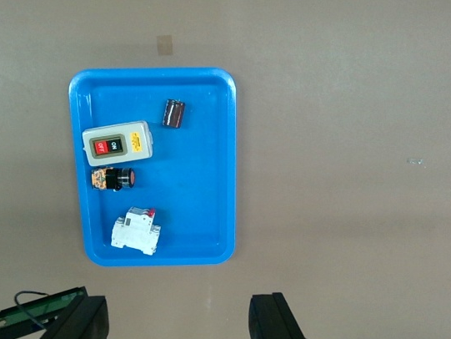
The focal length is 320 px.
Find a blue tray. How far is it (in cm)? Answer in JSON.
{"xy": [186, 181], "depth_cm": 57.0}
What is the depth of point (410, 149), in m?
0.56
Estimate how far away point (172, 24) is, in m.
0.51
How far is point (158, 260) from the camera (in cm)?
57.5
